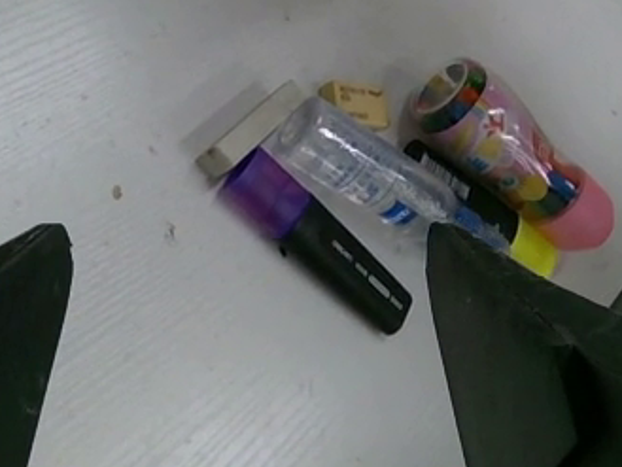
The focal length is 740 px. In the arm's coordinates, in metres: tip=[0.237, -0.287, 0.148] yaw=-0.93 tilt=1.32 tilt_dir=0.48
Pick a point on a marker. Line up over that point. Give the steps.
Marker: pixel (324, 246)
Going straight down, the gripper lands at: (46, 330)
Gap right in the picture ≈ 0.110 m
Gap up in the picture ≈ 0.041 m
Picture right, in the arm's axes = (cos(yaw), sin(yaw)) = (cos(-0.93), sin(-0.93)) = (0.598, -0.802)
Picture up, in the arm's axes = (-sin(yaw), cos(yaw)) = (0.802, 0.598)
Move = gap right × picture right + gap up × picture up = 0.110 × (0.598, -0.802) + 0.041 × (0.802, 0.598) = (0.099, -0.064) m
Target = tip + move = (0.237, -0.287) + (0.099, -0.064) = (0.336, -0.351) m
Distance to move = √(0.099² + (-0.064)²) = 0.118 m
Already lined up (within 0.02 m)? 0.118 ≥ 0.02, so no
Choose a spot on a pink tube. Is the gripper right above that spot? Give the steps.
Pink tube: pixel (503, 138)
Going straight down, the gripper lands at: (46, 330)
Gap right in the picture ≈ 0.204 m
Gap up in the picture ≈ 0.103 m
Picture right, in the arm's axes = (cos(yaw), sin(yaw)) = (cos(-0.93), sin(-0.93)) = (0.598, -0.802)
Picture up, in the arm's axes = (-sin(yaw), cos(yaw)) = (0.802, 0.598)
Move = gap right × picture right + gap up × picture up = 0.204 × (0.598, -0.802) + 0.103 × (0.802, 0.598) = (0.205, -0.102) m
Target = tip + move = (0.237, -0.287) + (0.205, -0.102) = (0.442, -0.389) m
Distance to move = √(0.205² + (-0.102)²) = 0.229 m
Lined up (within 0.02 m)? 0.229 ≥ 0.02, so no
